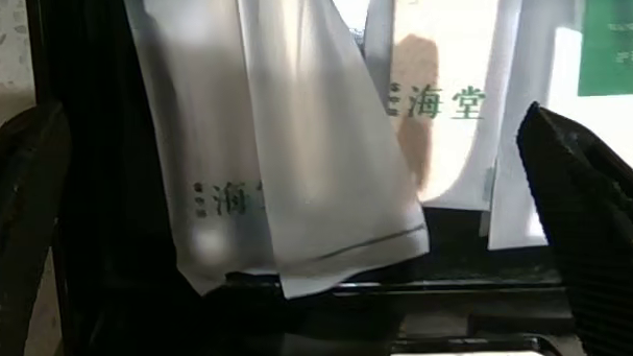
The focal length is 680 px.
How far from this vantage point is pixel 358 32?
0.173m

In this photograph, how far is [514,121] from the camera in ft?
0.606

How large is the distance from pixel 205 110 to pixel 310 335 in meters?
0.066

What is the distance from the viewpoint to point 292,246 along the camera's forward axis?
0.603 ft

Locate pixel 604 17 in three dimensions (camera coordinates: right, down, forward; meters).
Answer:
(0.070, -0.040, 0.175)

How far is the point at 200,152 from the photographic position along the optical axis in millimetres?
178

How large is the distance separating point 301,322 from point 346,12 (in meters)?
0.084

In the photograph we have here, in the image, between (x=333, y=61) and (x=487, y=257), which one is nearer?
(x=333, y=61)

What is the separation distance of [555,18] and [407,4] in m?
0.037

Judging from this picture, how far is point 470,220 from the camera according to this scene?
196 millimetres

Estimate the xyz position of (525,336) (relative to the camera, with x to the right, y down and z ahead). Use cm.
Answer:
(5.4, 4.1, 18.5)

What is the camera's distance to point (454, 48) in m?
0.176

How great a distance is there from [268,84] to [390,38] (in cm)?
3.3

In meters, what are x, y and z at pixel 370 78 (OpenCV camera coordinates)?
(0.013, -0.025, 0.174)

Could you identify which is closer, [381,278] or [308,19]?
[308,19]

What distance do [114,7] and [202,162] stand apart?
46mm

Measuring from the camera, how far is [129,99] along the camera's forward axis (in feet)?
0.580

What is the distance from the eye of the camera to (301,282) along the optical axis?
18.7 centimetres

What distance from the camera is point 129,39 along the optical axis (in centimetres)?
16.9

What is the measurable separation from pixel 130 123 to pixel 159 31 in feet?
0.092
